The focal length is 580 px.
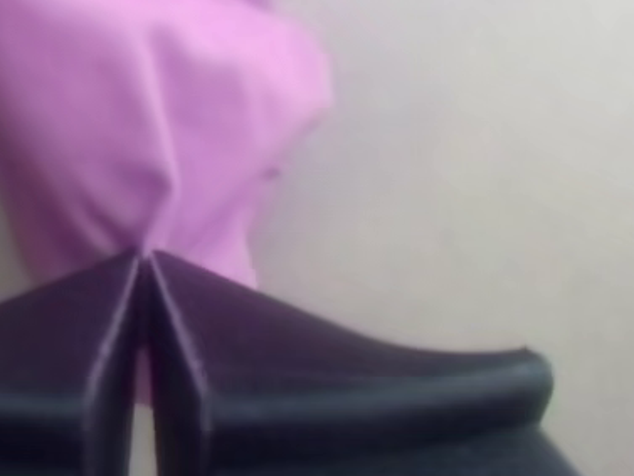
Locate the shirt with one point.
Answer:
(98,52)

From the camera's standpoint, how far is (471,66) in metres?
0.176

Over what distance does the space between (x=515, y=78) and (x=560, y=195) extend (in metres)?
0.041

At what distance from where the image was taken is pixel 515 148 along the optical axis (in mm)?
180

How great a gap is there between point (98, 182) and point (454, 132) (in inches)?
4.40

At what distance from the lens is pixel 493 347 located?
0.193 m

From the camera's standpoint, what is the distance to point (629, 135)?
0.590 feet

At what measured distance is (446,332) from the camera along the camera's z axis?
0.191 meters

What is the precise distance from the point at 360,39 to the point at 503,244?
0.081 meters

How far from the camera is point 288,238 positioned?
0.608 feet

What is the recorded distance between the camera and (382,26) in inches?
6.84

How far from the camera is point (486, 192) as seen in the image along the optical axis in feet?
0.600

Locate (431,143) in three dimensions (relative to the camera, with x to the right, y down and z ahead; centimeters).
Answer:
(3.7, -2.8, 18.0)

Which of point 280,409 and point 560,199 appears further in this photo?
point 560,199

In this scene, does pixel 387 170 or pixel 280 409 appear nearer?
pixel 280 409

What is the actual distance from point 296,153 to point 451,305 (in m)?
0.072

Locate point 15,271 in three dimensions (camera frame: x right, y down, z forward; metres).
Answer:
(-0.106, 0.015, 0.188)
